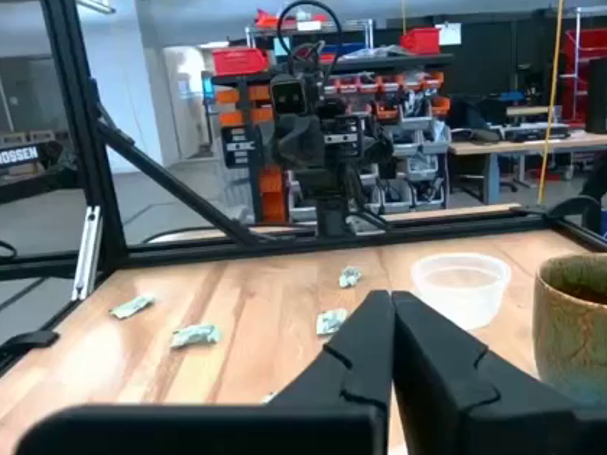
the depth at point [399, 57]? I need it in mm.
I'd estimate 2336 millimetres.
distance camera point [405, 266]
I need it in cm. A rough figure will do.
Approximately 66 centimetres.
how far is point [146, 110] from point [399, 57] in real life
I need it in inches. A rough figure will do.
Approximately 141 inches.
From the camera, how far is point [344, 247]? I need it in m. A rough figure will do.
Point [344, 247] sits about 0.76 metres away.
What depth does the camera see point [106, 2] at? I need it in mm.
I'd estimate 4984 millimetres.
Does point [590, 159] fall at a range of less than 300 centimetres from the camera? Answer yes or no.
no
